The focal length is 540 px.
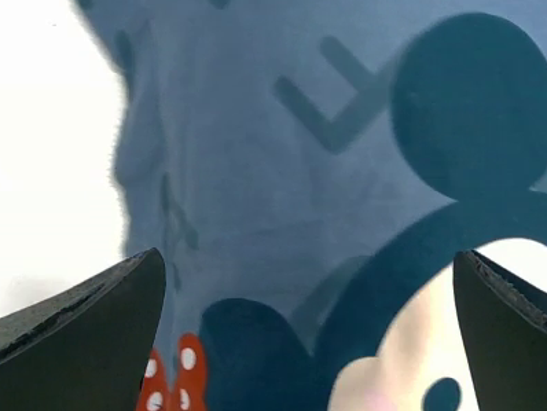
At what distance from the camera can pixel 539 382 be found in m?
0.086

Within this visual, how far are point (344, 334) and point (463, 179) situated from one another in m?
0.074

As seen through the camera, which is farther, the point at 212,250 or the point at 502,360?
the point at 212,250

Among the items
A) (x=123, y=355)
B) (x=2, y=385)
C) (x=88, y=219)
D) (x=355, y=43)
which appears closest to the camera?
(x=2, y=385)

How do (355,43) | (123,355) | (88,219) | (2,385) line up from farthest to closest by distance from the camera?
(88,219) > (355,43) > (123,355) > (2,385)

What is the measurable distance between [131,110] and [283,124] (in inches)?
6.00

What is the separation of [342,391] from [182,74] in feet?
0.471

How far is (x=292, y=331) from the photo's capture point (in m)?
0.212

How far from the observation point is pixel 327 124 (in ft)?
0.652

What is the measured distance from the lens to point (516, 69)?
20.7 cm

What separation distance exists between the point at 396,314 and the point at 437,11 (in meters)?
0.115

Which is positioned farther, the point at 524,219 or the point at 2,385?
the point at 524,219

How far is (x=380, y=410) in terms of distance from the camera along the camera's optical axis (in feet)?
0.673

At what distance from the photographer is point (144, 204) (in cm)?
32.4

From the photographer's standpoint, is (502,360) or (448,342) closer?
(502,360)

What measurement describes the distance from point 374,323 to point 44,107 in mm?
228

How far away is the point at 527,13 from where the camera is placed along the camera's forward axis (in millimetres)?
210

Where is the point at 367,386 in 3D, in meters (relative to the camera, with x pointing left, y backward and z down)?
(-0.036, -0.205, 0.069)

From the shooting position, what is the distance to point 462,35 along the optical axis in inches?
7.86

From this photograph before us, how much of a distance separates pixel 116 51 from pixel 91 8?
26mm

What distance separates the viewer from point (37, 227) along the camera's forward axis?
12.46 inches

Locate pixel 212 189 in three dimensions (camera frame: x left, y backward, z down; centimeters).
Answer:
(2.4, -22.0, -0.7)

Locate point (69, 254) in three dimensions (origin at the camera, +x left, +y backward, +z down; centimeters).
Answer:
(11.6, -32.2, 2.8)
